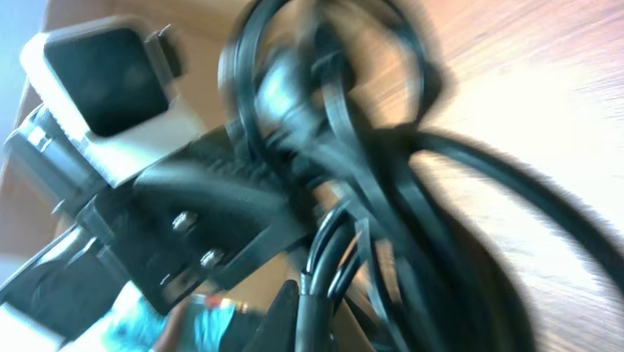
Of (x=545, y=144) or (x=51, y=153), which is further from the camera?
(x=545, y=144)

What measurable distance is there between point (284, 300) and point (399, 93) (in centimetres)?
50.9

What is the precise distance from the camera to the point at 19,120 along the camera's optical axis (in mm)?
774

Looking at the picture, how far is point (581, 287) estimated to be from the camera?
21.1 cm

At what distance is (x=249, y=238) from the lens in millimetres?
123

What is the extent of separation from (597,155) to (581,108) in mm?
41

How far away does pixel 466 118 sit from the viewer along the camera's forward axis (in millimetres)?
361

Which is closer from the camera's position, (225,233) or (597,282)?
(225,233)

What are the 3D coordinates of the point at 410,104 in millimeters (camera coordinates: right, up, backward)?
(148, 107, -488)

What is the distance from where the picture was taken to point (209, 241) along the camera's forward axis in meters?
0.139

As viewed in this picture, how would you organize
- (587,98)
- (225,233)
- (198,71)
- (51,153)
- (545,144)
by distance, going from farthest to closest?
1. (198,71)
2. (545,144)
3. (587,98)
4. (51,153)
5. (225,233)

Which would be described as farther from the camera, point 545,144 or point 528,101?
point 528,101

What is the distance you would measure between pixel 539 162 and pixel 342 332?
27.2 cm

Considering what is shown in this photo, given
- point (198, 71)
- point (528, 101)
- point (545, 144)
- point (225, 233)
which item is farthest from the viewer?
point (198, 71)

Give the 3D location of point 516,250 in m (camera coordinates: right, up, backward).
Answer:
(0.166, -0.060, -0.262)

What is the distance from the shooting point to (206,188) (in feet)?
0.383

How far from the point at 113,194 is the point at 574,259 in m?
0.280

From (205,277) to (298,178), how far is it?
77 mm

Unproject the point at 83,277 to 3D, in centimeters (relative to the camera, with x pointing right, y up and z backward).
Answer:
(-15.2, -6.7, -21.4)

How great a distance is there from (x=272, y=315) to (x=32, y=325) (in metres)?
0.245

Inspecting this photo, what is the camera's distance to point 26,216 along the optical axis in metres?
0.789

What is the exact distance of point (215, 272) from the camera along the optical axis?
0.468 ft

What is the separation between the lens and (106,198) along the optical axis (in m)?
0.133
